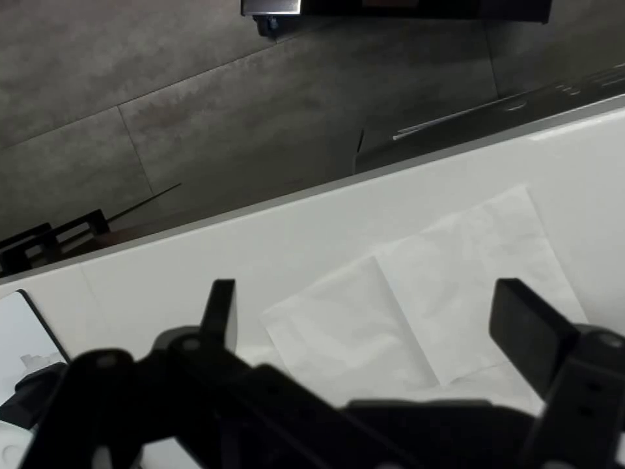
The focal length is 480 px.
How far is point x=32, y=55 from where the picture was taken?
About 126.7 cm.
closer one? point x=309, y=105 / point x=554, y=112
Point x=554, y=112.
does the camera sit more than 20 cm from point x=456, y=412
No.
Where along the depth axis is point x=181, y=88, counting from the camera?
About 125.0 cm.
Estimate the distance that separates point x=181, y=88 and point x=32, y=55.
About 43.8 cm.
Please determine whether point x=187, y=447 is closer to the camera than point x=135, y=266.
Yes.
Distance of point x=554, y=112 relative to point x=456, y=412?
About 34.2 cm.
